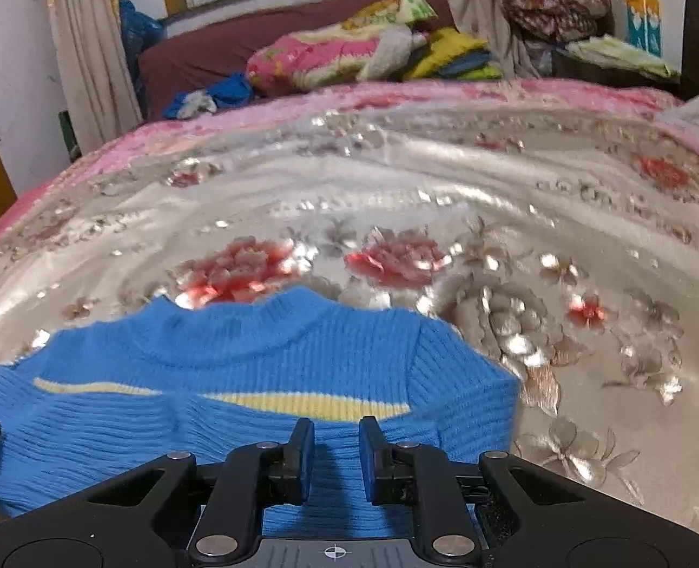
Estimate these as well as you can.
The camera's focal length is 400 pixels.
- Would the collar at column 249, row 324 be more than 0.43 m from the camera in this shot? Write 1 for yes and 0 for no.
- 0
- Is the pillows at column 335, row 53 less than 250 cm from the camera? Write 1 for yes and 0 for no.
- 1
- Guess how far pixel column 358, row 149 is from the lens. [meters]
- 0.502 m
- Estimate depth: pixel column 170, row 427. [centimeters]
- 17.7 cm
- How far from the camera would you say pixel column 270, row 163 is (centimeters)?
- 51.7 cm
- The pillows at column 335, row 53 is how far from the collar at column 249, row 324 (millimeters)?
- 1393 mm
